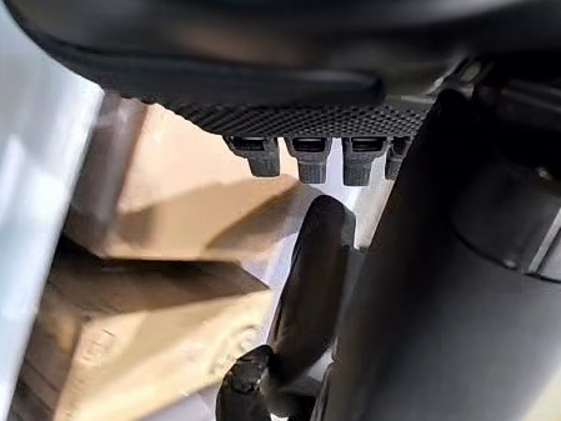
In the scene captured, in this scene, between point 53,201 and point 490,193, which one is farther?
point 53,201

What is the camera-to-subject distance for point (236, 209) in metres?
0.455

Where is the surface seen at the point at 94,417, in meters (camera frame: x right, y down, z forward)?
(-0.169, 0.192, 0.379)

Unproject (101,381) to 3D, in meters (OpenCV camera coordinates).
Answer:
(-0.158, 0.154, 0.369)

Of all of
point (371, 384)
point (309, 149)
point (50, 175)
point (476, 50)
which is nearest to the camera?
point (476, 50)

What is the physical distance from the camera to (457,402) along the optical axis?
0.058 metres

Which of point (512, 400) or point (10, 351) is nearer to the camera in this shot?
point (512, 400)

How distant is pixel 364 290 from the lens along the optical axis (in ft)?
0.221

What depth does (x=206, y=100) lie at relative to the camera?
6.5 cm

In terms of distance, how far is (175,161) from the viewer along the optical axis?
0.369 meters

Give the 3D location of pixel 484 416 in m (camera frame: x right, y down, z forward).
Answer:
(0.034, 0.035, 0.059)

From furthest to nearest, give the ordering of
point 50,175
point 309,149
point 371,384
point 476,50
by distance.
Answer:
point 50,175
point 309,149
point 371,384
point 476,50

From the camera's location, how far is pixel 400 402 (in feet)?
0.205

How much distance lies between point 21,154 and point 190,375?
0.333 metres

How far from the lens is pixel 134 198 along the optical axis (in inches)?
14.11

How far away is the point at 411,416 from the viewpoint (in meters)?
0.063

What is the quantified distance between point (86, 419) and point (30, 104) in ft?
0.937

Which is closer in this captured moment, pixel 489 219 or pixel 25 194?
pixel 489 219

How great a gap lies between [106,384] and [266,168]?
319 mm

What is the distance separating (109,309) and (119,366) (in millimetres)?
62

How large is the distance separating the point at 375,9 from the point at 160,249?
0.386 m

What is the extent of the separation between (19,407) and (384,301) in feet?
1.430

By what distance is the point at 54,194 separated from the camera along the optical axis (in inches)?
9.16
